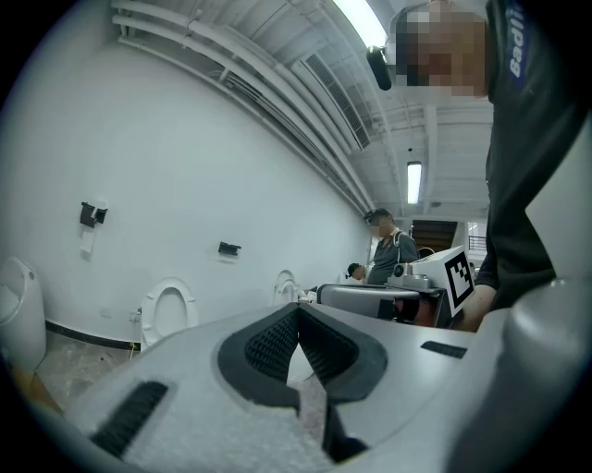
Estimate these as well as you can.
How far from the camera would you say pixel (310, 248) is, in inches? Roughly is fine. ~84 in
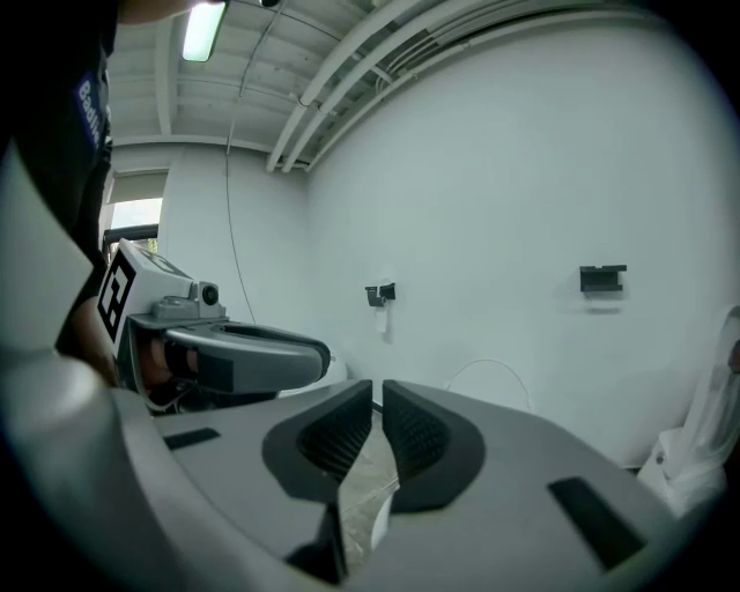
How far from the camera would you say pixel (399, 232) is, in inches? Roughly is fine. ~42 in
